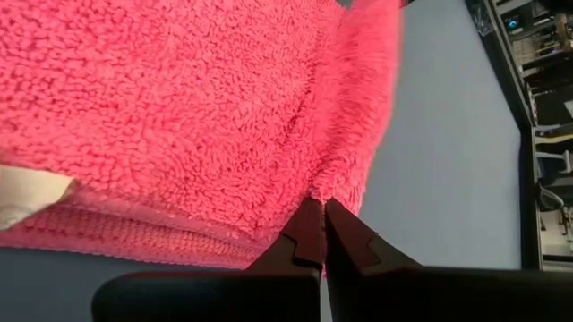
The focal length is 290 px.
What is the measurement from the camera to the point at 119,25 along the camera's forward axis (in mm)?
96

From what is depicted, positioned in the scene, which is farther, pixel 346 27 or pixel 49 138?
pixel 346 27

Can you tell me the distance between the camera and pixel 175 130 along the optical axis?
0.103 m

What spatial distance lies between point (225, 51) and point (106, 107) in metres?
0.051

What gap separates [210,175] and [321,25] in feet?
0.320

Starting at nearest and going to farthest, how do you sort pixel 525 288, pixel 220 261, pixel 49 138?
pixel 525 288, pixel 49 138, pixel 220 261

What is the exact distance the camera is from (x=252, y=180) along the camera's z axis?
0.385 feet

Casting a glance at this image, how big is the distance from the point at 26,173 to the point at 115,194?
21mm

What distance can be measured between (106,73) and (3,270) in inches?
2.54

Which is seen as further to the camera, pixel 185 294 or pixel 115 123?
pixel 115 123

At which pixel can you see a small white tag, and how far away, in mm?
(26,199), 73 mm

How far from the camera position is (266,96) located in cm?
12.8

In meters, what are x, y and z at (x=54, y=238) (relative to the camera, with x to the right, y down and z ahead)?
(-0.070, 0.023, 0.086)

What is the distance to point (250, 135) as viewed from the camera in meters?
0.120

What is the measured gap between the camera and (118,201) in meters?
0.089

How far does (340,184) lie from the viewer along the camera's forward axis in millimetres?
115

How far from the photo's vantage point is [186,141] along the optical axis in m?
0.105

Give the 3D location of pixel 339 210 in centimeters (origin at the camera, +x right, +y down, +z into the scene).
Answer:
(1.6, 1.5, 9.2)
